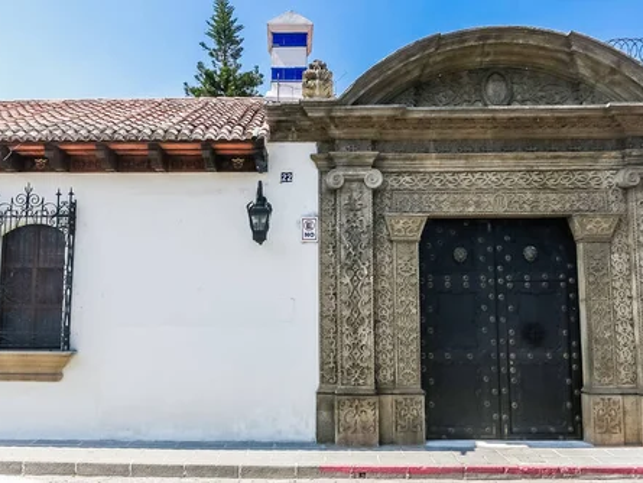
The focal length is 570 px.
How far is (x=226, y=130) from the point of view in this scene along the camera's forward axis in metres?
6.22

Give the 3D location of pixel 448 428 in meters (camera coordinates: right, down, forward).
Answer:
(1.38, 2.04, 6.36)

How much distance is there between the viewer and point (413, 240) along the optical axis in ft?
20.9

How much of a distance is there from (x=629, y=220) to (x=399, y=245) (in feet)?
8.13

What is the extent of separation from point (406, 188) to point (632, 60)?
2.73 metres

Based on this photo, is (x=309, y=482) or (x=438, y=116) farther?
(x=438, y=116)

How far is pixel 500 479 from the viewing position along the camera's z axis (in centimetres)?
525

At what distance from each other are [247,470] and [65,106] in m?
6.16

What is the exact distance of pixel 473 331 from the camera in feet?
21.3

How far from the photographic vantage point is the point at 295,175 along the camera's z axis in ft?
21.1

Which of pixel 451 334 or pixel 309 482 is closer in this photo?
pixel 309 482

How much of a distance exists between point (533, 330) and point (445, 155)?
2162mm

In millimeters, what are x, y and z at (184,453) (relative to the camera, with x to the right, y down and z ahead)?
(-1356, 2090, 5592)

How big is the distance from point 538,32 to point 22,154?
591 cm

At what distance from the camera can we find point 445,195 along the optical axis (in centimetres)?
644

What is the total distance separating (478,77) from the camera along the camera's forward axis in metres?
6.70

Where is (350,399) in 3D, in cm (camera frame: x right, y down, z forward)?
(30, 165, 602)

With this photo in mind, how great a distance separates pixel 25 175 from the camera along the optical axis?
6.41m

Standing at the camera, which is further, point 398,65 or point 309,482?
point 398,65

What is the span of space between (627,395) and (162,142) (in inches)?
219

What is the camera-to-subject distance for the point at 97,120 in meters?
6.84
